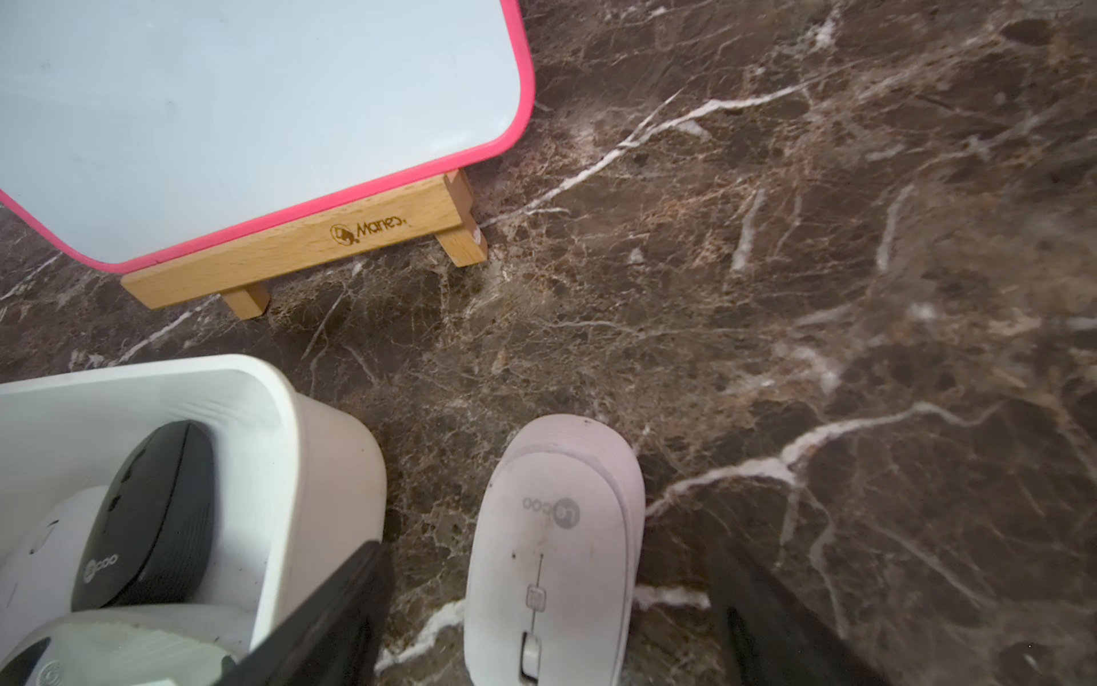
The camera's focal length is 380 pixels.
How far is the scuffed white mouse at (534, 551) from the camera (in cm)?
13.3
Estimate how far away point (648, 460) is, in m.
0.16
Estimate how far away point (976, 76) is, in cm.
17.2
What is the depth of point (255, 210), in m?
0.19
